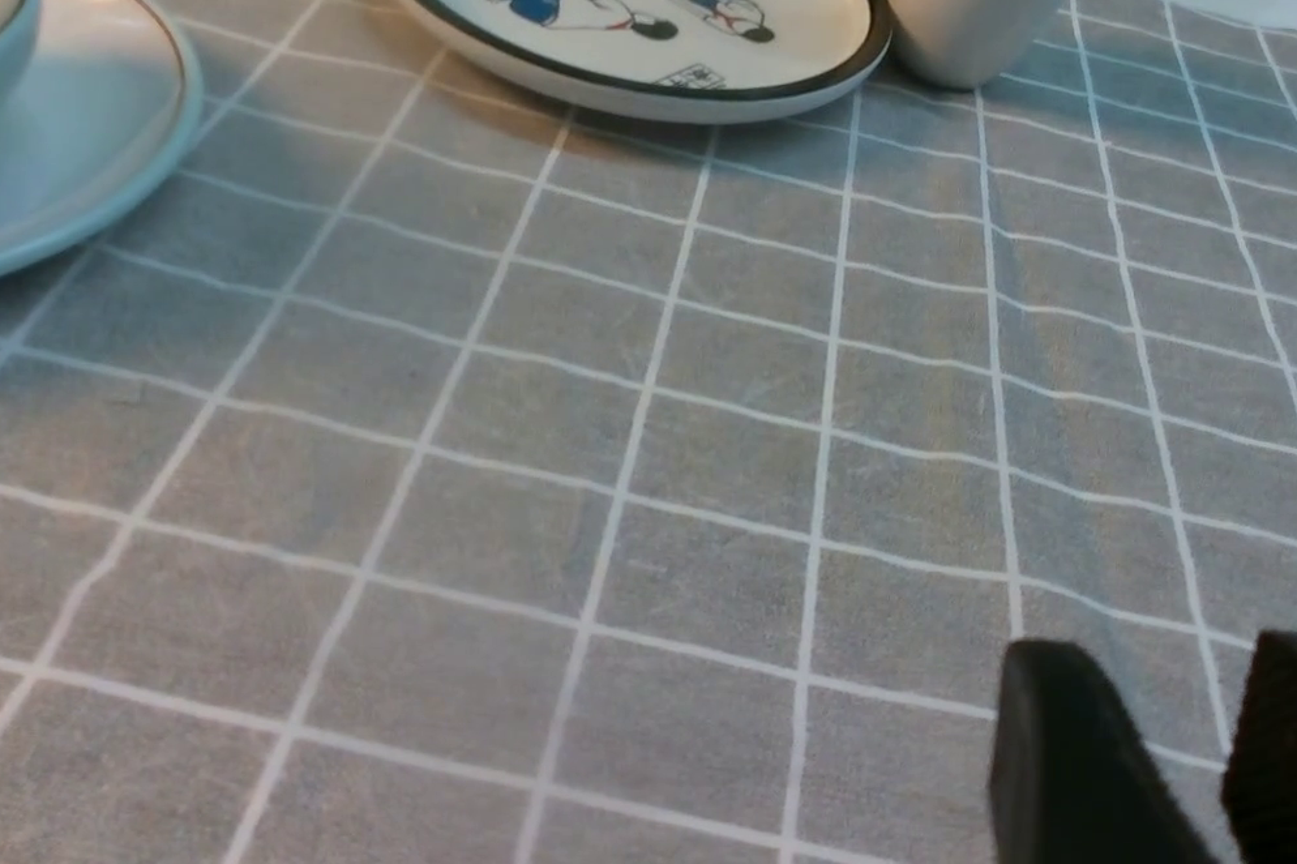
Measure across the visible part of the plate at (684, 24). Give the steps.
Physical size ≈ 17.6 cm
Opposite edges: (423, 24), (891, 24)
Size in pixels = 891 - 423 = 468 px
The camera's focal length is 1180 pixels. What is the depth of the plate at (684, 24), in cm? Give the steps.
Depth = focal length * physical size / size in pixels = 1180 * 17.6 / 468 = 44.4 cm
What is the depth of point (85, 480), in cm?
25.7
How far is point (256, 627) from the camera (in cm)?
24.1
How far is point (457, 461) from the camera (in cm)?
28.4
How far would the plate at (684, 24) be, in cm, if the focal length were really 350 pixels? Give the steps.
Depth = focal length * physical size / size in pixels = 350 * 17.6 / 468 = 13.2 cm
